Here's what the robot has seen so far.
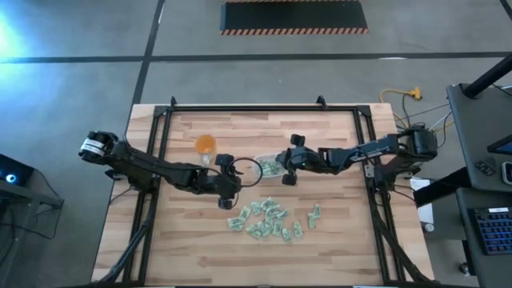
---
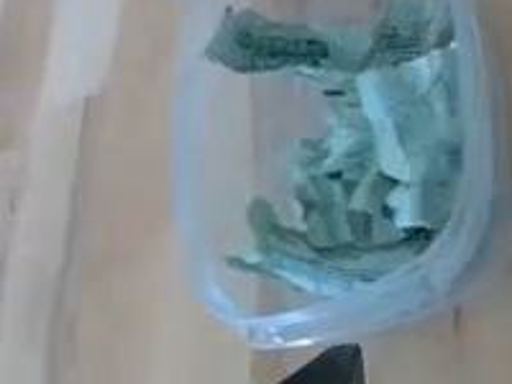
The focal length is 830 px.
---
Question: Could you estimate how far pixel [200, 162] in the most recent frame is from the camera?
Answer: 0.323 metres

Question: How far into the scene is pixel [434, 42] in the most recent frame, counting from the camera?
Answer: 0.232 metres

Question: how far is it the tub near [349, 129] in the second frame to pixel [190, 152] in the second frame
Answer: 0.112 metres

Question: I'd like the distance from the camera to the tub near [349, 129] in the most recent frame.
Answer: 0.228 metres

